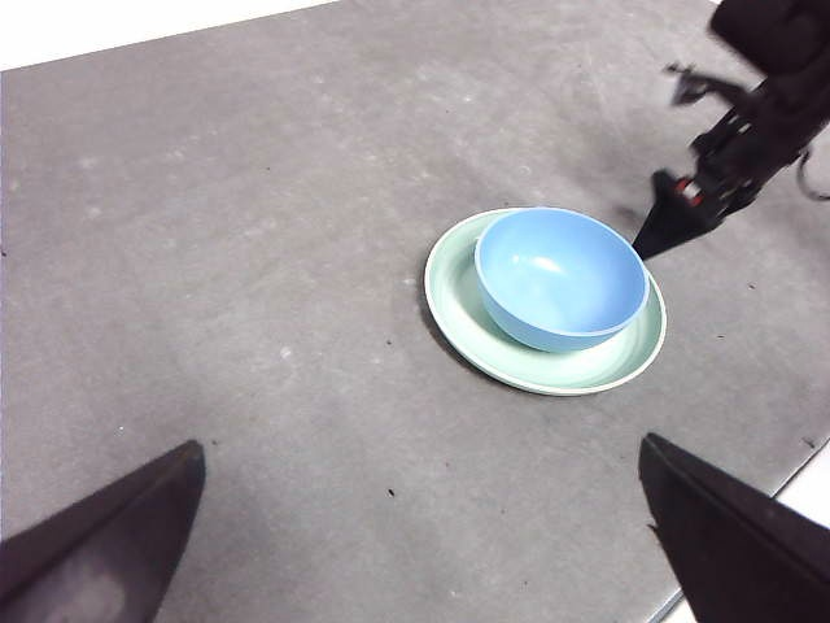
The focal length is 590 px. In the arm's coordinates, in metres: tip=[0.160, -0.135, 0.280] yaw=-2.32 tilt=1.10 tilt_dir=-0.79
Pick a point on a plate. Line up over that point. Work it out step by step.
Plate: pixel (454, 278)
Where the gripper would land: below the image
Gap right in the image ≈ 0.043 m
Gap up in the image ≈ 0.303 m
Image right, in the arm's axes = (cos(yaw), sin(yaw)) = (cos(-2.32), sin(-2.32)) = (-0.681, -0.732)
Image up, in the arm's axes = (-sin(yaw), cos(yaw)) = (0.732, -0.681)
Move = gap right · image right + gap up · image up = 0.043 · (-0.681, -0.732) + 0.303 · (0.732, -0.681) = (0.193, -0.238) m
Goal = tip + move = (0.160, -0.135) + (0.193, -0.238) = (0.353, -0.373) m
Length of the move = √(0.193² + (-0.238)²) = 0.306 m
Lined up before the move (within 0.02 m)? 0.306 ≥ 0.02, so no
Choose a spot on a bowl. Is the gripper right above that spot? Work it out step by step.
Bowl: pixel (560, 278)
Where the gripper would land: below the image
Gap right in the image ≈ 0.138 m
Gap up in the image ≈ 0.311 m
Image right, in the arm's axes = (cos(yaw), sin(yaw)) = (cos(-2.32), sin(-2.32)) = (-0.681, -0.732)
Image up, in the arm's axes = (-sin(yaw), cos(yaw)) = (0.732, -0.681)
Move = gap right · image right + gap up · image up = 0.138 · (-0.681, -0.732) + 0.311 · (0.732, -0.681) = (0.134, -0.313) m
Goal = tip + move = (0.160, -0.135) + (0.134, -0.313) = (0.294, -0.448) m
Length of the move = √(0.134² + (-0.313)²) = 0.340 m
Lined up (within 0.02 m)? 0.340 ≥ 0.02, so no
